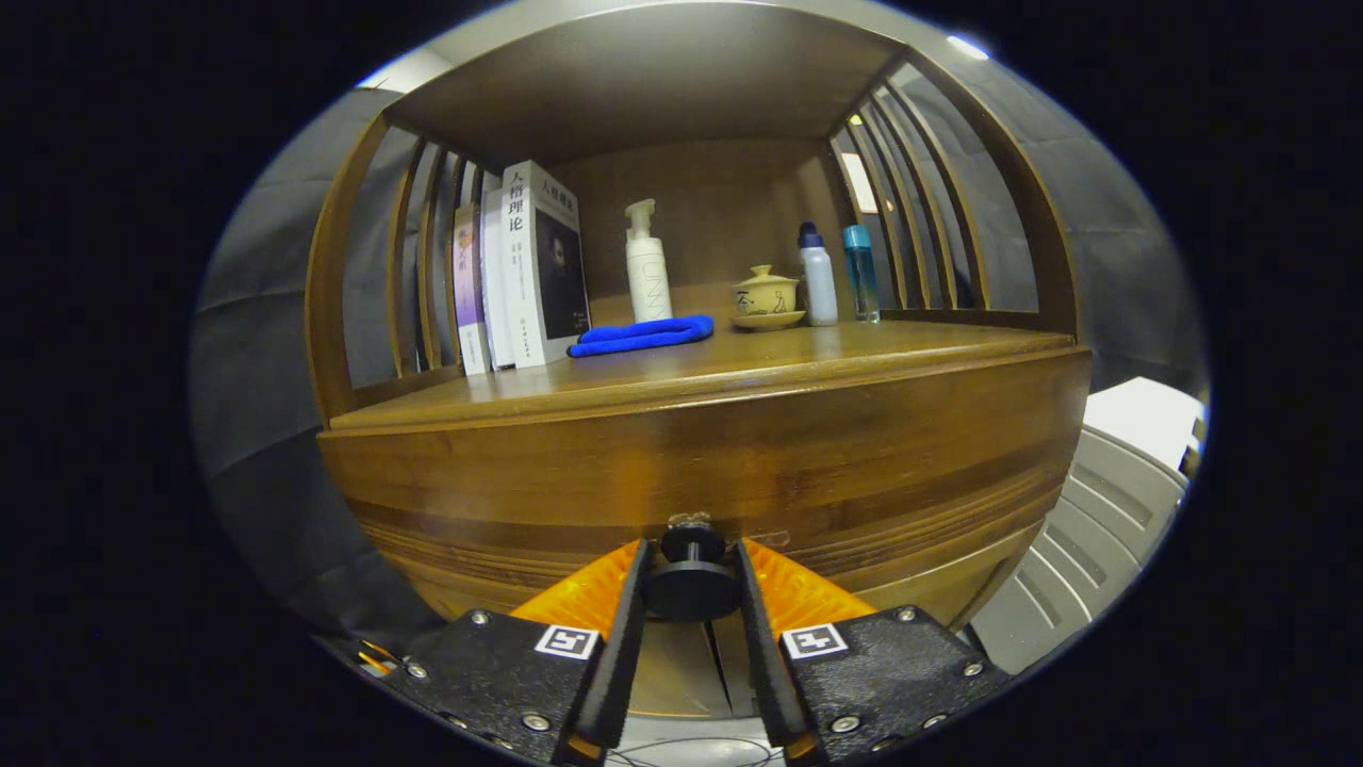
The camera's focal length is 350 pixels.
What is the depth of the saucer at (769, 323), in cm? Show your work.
True size ≈ 7.4 cm
Edge pixels: (734, 324), (799, 318)
Size in the image = √((799 - 734)² + (324 - 318)²) = 65 px
Depth = focal length × true size / size in the image = 350 × 7.4 / 65 = 39.8 cm
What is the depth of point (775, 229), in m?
0.449
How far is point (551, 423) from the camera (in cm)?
14.2
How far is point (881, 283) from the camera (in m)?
0.413
